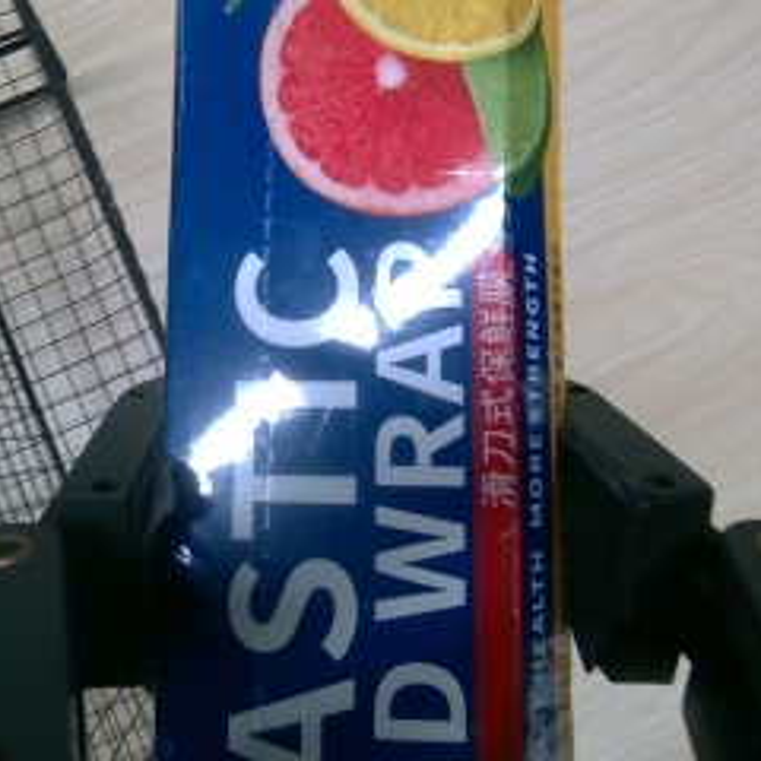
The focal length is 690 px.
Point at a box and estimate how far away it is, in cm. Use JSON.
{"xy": [363, 642], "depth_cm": 7.6}
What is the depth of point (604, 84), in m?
0.355
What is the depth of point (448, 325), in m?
0.080
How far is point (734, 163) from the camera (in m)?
0.353
